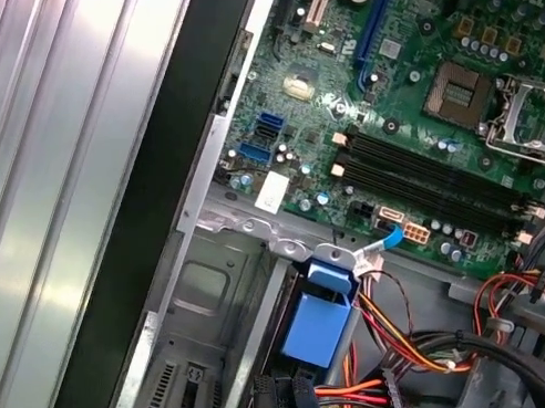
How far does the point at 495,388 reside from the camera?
0.950ft

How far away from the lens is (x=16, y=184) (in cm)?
32.2

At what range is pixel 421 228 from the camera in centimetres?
31.7

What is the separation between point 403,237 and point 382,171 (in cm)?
4.9

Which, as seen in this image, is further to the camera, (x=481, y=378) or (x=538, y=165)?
(x=538, y=165)

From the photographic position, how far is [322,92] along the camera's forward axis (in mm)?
323

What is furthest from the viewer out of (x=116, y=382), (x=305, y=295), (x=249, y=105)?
(x=249, y=105)

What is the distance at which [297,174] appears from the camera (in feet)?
1.05

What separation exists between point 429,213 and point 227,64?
0.723 feet

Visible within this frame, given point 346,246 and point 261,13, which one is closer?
point 261,13

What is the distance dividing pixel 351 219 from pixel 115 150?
0.18m

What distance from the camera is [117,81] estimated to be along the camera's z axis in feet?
1.08

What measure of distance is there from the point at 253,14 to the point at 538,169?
27.1 centimetres

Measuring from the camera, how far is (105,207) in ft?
1.08

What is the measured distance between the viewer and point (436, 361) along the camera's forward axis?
0.966ft

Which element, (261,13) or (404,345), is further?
(404,345)

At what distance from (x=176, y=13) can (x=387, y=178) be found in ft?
0.65

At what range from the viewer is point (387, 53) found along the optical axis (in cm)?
32.7

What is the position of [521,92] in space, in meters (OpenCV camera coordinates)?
(0.180, -0.081, 0.327)

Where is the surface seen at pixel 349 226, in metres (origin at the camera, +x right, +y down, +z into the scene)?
(0.056, 0.017, 0.325)

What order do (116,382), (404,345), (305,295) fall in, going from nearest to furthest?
(116,382) → (305,295) → (404,345)

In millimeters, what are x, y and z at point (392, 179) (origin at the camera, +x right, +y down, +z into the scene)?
(86, -17, 321)

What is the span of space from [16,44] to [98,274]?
25.4cm
